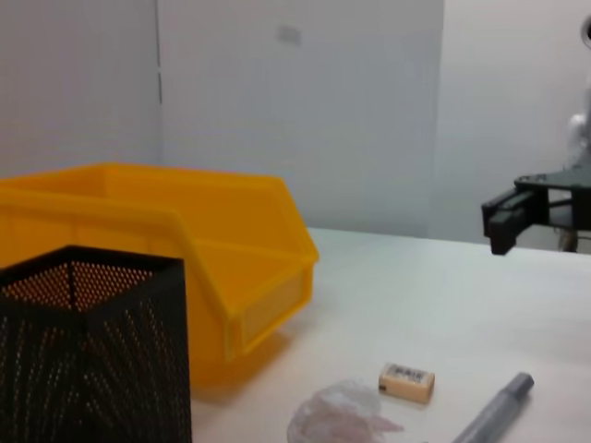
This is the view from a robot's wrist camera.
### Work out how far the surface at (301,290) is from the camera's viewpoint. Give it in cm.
around 43 centimetres

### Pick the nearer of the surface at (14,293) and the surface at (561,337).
the surface at (14,293)

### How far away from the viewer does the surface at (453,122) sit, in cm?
around 242 centimetres

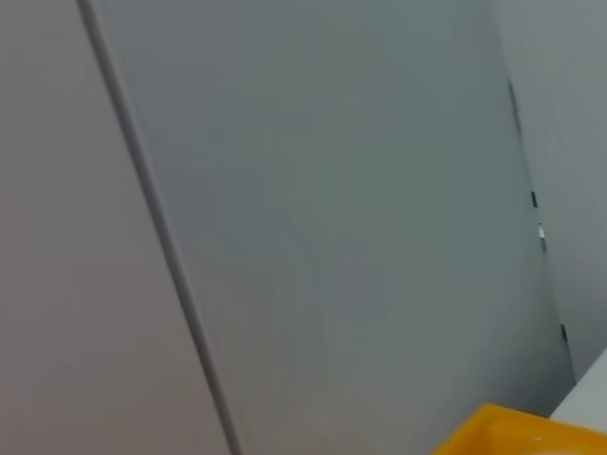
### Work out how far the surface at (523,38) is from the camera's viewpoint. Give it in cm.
around 68 centimetres

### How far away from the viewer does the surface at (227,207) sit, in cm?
around 44 centimetres

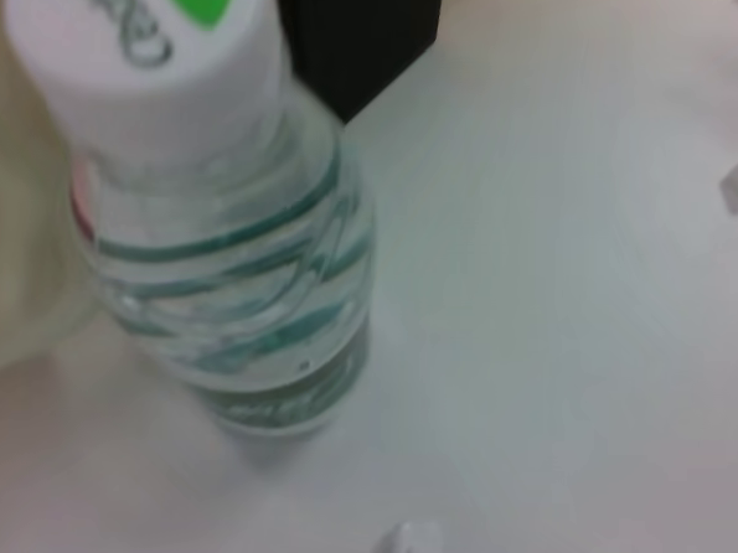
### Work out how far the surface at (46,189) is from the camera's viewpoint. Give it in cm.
around 26 centimetres

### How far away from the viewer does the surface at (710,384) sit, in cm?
around 25 centimetres

